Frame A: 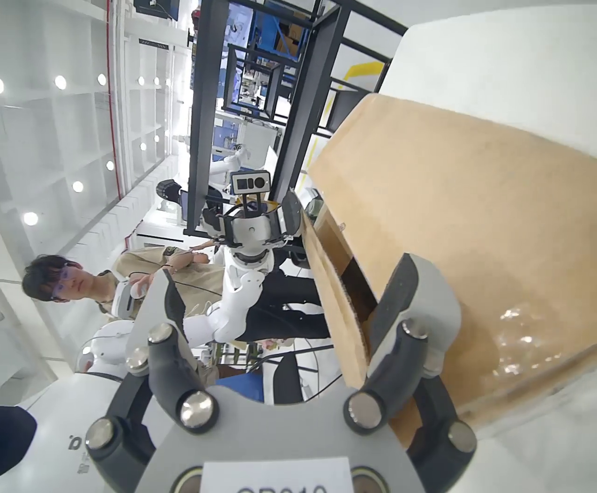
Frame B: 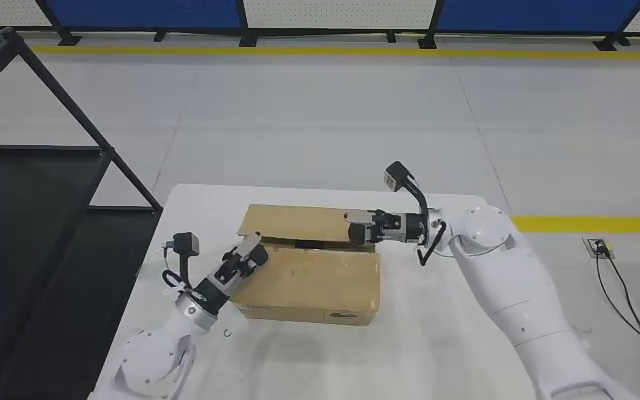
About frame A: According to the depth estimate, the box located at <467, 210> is 130 mm from the camera.
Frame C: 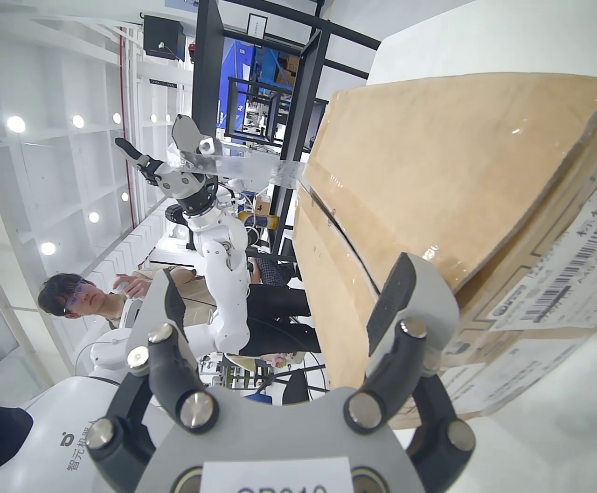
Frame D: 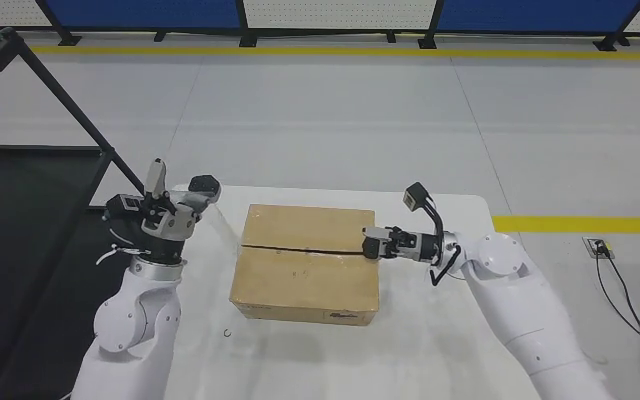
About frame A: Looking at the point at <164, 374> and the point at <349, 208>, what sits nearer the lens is the point at <164, 374>.
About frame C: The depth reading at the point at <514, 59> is 216 mm.
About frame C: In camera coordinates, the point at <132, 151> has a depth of 349 mm.
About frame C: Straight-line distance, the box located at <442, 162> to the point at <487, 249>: 50 mm.
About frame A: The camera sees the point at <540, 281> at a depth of 92 mm.
